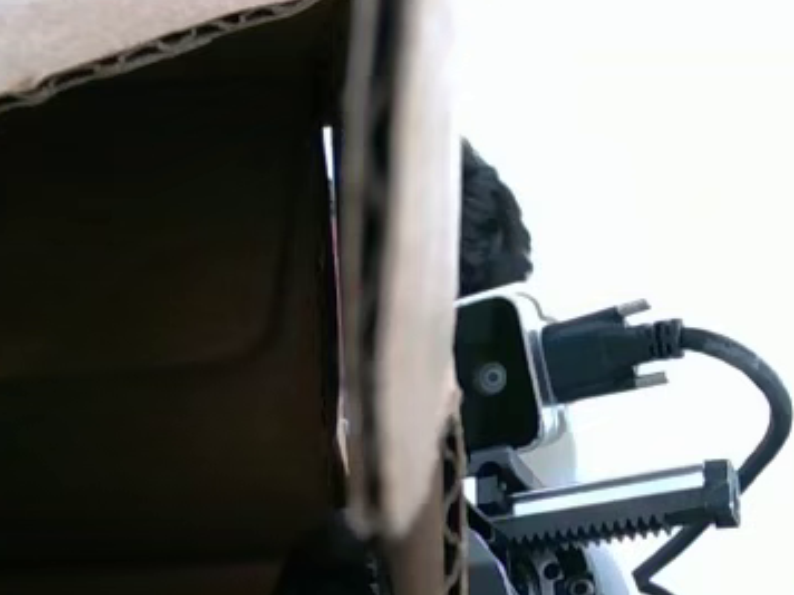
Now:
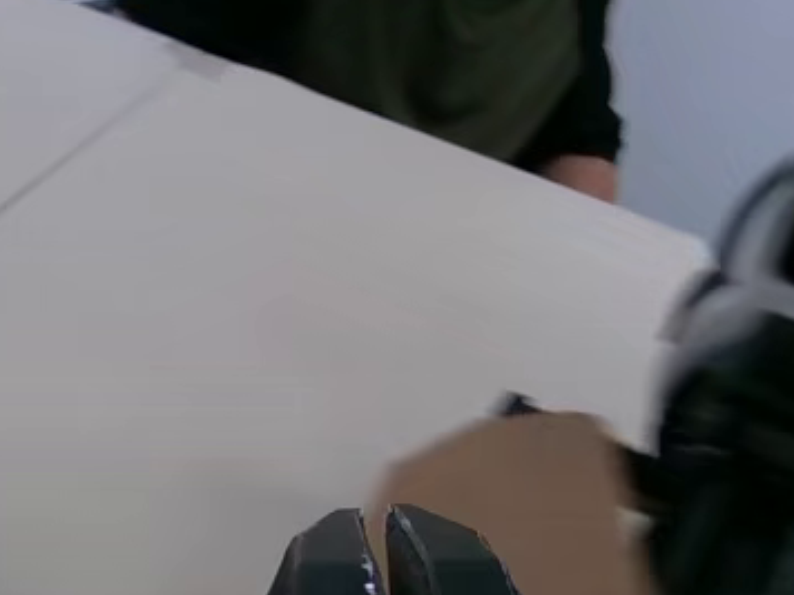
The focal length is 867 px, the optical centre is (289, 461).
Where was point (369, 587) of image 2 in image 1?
on the gripper
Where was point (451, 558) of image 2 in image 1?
on the gripper
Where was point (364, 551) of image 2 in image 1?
on the gripper
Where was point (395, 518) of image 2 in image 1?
on the gripper
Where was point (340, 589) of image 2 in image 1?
on the gripper
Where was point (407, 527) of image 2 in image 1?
on the gripper
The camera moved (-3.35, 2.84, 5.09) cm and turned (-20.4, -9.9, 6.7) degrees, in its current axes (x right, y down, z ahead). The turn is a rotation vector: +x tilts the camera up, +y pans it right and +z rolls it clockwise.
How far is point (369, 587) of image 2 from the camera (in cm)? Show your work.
Same point in image 1: it moves with the camera, so can't triangulate
Depth: about 7.4 cm
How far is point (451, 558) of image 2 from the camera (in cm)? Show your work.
Same point in image 1: it moves with the camera, so can't triangulate
Depth: about 7.7 cm
